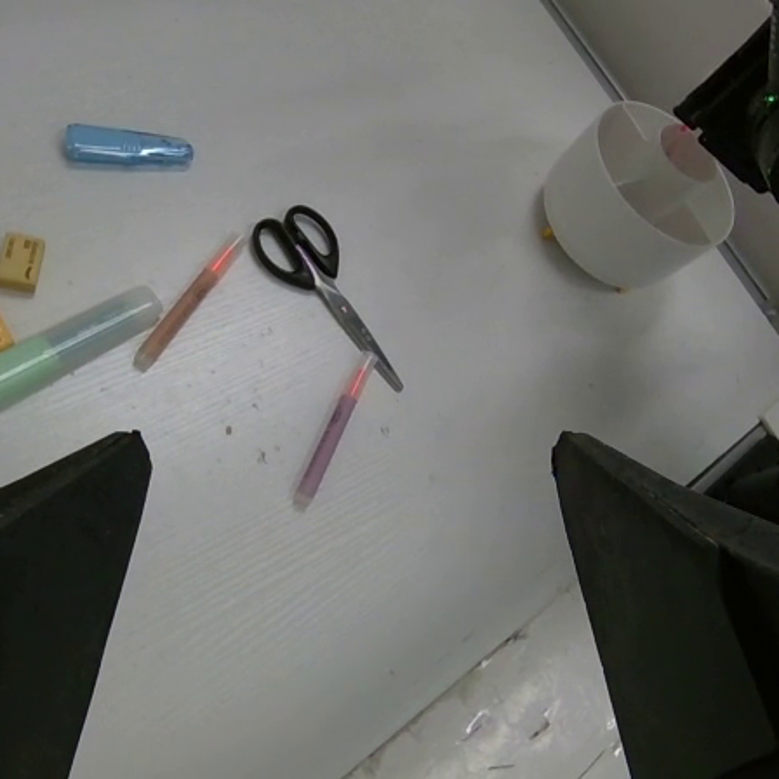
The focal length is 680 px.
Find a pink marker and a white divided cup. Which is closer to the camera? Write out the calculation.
Pink marker: at (320, 461), depth ≈ 43.7 cm
White divided cup: at (637, 197), depth ≈ 56.9 cm
Compare the depths: 43.7 < 56.9
Closer to the camera: pink marker
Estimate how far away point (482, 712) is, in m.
0.42
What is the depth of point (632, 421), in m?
0.57
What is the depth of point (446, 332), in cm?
52.7
